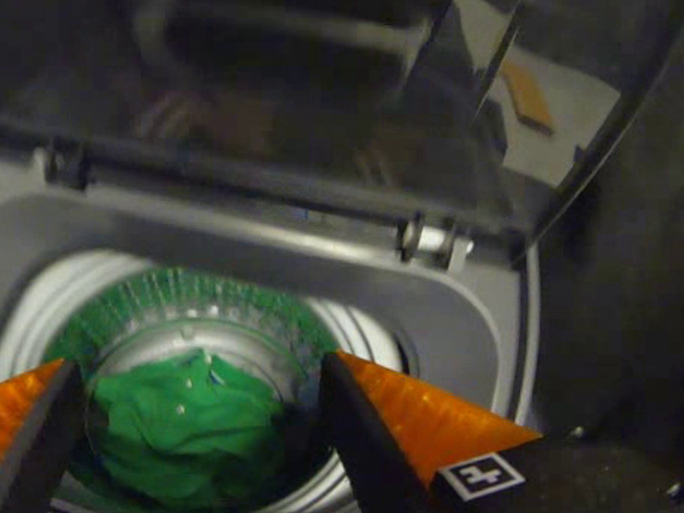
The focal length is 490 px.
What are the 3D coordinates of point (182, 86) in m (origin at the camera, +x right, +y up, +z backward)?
(-0.074, 0.093, -0.212)

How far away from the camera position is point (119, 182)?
0.881 feet

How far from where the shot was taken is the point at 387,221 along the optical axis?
29.2 cm

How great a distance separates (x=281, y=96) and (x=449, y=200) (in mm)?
117

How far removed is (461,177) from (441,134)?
36 millimetres

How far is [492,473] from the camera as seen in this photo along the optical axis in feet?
0.283

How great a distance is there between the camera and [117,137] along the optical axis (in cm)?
24.5

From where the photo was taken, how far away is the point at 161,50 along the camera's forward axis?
0.631 feet

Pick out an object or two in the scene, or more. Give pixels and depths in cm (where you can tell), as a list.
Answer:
- green cloth (189,432)
- lid (263,45): 19.0 cm

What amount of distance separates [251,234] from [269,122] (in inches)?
3.06

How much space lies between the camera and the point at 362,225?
292 mm

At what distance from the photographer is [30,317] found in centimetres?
27.9

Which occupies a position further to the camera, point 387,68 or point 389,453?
point 387,68

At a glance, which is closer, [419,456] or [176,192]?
[419,456]

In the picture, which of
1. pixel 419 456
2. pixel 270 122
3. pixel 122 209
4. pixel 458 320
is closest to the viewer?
pixel 419 456

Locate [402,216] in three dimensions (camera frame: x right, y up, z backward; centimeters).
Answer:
(3.6, 2.5, -28.8)

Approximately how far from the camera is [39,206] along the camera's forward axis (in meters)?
0.257

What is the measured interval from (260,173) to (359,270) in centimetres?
8.8
